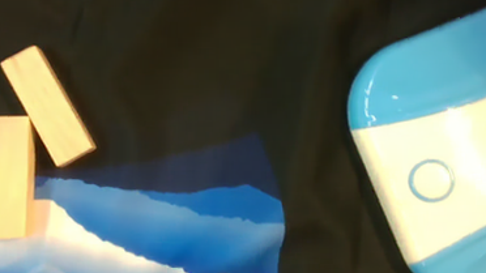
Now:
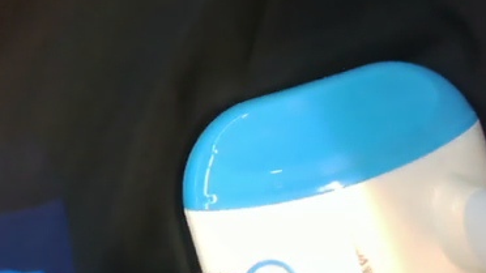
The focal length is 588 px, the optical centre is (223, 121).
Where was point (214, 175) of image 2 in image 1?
[374, 101]
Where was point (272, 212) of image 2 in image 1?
[425, 123]
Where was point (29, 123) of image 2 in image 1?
[227, 76]
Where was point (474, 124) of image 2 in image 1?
out of view
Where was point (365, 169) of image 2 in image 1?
out of view
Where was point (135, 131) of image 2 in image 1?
[306, 75]
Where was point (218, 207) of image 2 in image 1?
[380, 123]
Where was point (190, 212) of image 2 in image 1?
[354, 130]
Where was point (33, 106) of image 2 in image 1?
[229, 63]
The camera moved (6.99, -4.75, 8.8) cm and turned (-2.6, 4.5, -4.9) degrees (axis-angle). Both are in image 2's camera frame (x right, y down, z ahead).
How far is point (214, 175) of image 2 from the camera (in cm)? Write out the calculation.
Match in image 1: (374, 101)
Lens distortion: small
With the camera's turn undone = (374, 101) rotated by (2.6, -4.5, 4.9) degrees = (328, 86)
Disparity in x = 328 - 214 = 114 px
Pixels from centre = 328 - 223 = 105 px
Depth = (focal length * move right - pixels from centre * move ahead) / disparity = (588 * 6.99 - 105 * 8.8) / 114 = (4110.12 - 924) / 114 = 3186.12 / 114 = 27.9 cm
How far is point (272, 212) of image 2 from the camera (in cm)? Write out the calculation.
Match in image 1: (425, 123)
Lens distortion: small
With the camera's turn undone = (425, 123) rotated by (2.6, -4.5, 4.9) degrees = (375, 112)
Disparity in x = 375 - 272 = 103 px
Pixels from centre = 375 - 223 = 152 px
Depth = (focal length * move right - pixels from centre * move ahead) / disparity = (588 * 6.99 - 152 * 8.8) / 103 = (4110.12 - 1337.6) / 103 = 2772.52 / 103 = 26.9 cm
